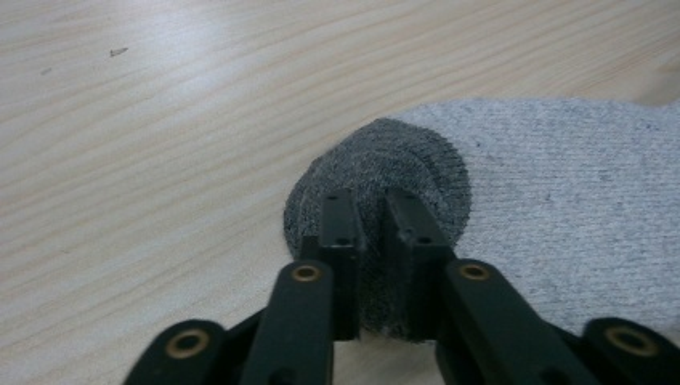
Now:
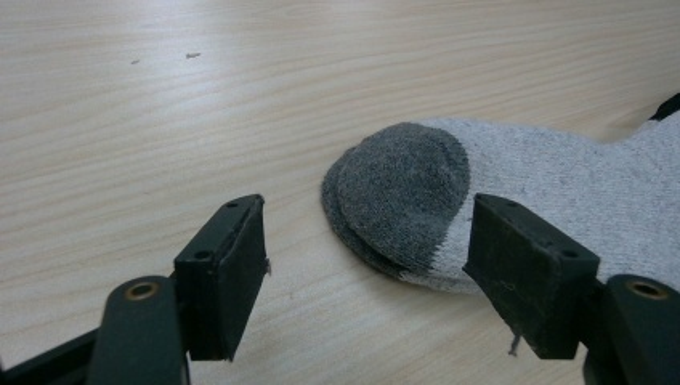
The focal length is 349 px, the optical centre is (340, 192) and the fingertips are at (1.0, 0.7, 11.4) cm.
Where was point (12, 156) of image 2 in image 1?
out of view
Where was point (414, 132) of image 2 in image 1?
[389, 140]
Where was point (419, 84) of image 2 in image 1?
[407, 48]
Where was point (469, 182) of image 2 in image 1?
[469, 202]
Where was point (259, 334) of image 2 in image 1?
out of view
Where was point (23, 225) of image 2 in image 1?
out of view
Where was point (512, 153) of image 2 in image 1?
[533, 142]
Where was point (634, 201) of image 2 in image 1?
out of view
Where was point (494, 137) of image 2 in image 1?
[508, 121]
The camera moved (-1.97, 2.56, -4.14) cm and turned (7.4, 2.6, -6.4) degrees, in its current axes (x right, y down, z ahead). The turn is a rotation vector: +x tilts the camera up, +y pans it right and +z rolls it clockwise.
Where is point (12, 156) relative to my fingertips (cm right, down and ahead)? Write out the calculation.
In image 1: out of view, so can't triangulate
Estimated depth ≈ 15.9 cm
Right of the camera ≈ -15.1 cm
Down from the camera ≈ -1.7 cm
From the fingertips = (right, down, depth) - fingertips = (-15.1, -1.7, 15.9) - (1.0, 0.7, 11.4) = (-16.1, -2.4, 4.5) cm
Between the fingers? no
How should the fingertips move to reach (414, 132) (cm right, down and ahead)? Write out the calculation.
In image 1: (389, 140)
Lens distortion: small
Corrected for the turn = (389, 140) rotated by (-7.4, -2.6, 6.4) degrees = (375, 190)
Parallax in y = 190 - 132 = 58 px
Pixels from centre = 190 - 192 = -2 px
Depth = (focal length * move down - pixels from centre * move ahead) / parallax = (349 * 2.56 - (-2) * (-4.14)) / 58 = (893.44 - 8.28) / 58 = 885.16 / 58 = 15.3 cm
Right of the camera = (x - centre x) * depth / focal length = (414 - 340) * 15.3 / 349 = 3.2 cm
Down from the camera = (y - centre y) * depth / focal length = (132 - 192) * 15.3 / 349 = -2.6 cm
From the fingertips = (right, down, depth) - fingertips = (3.2, -2.6, 15.3) - (1.0, 0.7, 11.4) = (2.2, -3.3, 3.9) cm
Between the fingers? no
